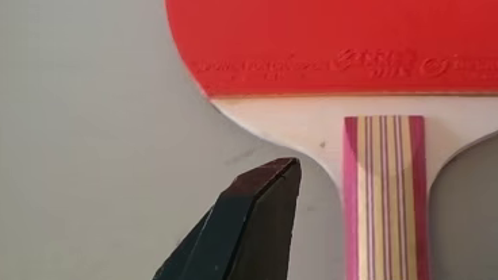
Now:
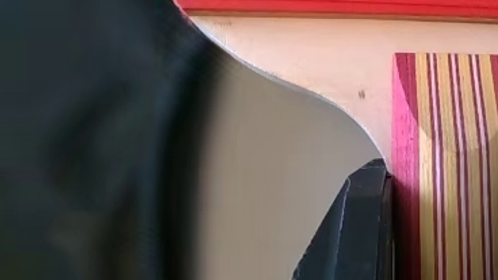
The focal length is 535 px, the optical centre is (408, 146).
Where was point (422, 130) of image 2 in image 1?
moved
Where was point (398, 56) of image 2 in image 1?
moved
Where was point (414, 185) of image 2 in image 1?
moved
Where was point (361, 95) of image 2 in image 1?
moved
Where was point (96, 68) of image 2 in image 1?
out of view
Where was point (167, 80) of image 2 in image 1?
out of view
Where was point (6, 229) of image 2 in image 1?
out of view
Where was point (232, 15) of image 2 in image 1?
moved
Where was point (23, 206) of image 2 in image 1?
out of view
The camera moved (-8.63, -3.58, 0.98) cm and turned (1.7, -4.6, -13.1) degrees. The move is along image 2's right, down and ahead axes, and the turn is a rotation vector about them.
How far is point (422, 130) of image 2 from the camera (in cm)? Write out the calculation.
Same point in image 1: it moved, so can't triangulate
Depth ≈ 10.8 cm
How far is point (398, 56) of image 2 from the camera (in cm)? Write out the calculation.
Same point in image 1: it moved, so can't triangulate
Depth ≈ 11.3 cm
